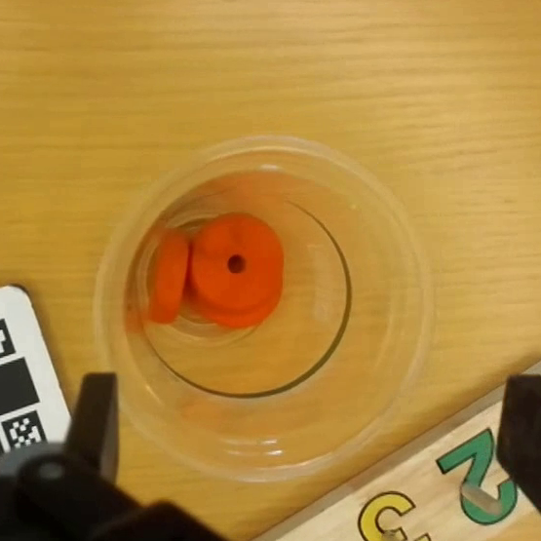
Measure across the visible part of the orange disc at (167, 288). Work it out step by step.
Physical size ~ 3.8 cm
Opposite edges: (166, 323), (171, 230)
Apparent size = sqrt((171 - 166)**2 + (323 - 230)**2) = 93 px
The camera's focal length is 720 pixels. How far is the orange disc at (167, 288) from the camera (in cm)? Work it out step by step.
Depth = focal length * physical size / apparent size = 720 * 3.8 / 93 = 29.4 cm
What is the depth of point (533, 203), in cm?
31.5
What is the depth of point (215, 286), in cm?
28.1
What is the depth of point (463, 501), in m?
0.314
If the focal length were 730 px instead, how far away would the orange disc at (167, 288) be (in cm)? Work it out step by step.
Depth = focal length * physical size / apparent size = 730 * 3.8 / 93 = 29.8 cm
